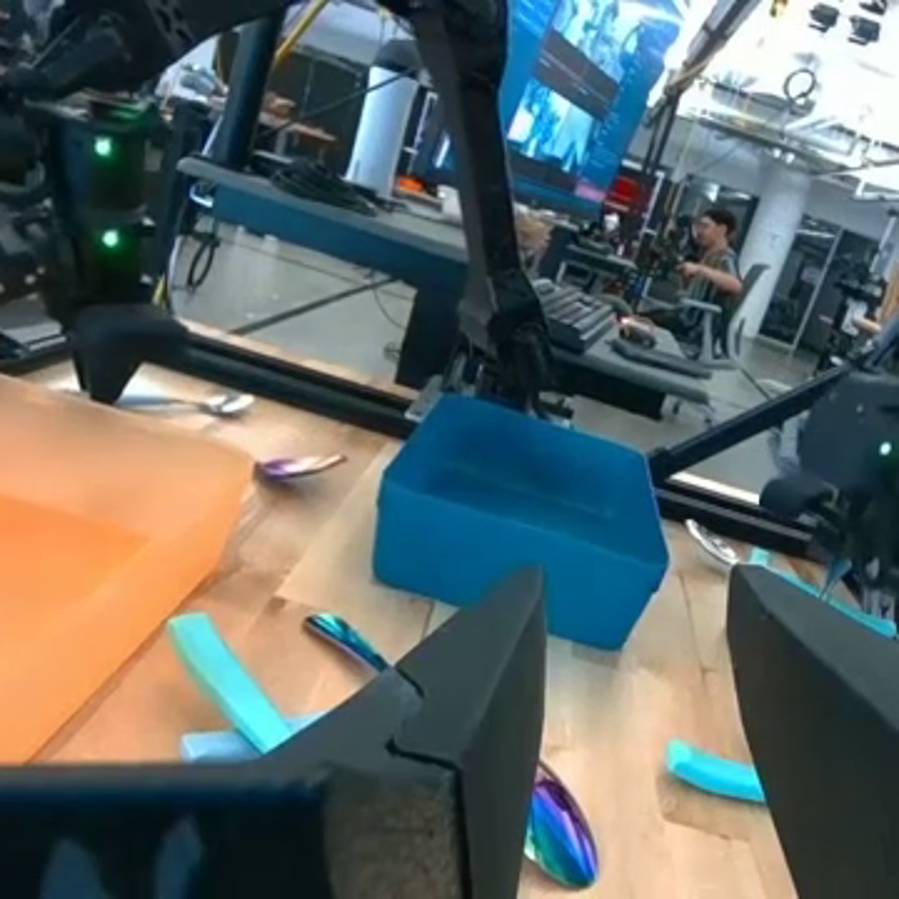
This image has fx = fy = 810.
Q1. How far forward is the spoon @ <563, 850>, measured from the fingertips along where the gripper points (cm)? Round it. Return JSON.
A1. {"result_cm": 16}

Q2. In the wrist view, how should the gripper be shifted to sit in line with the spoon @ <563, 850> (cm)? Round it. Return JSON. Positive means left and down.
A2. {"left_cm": 1, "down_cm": 21}

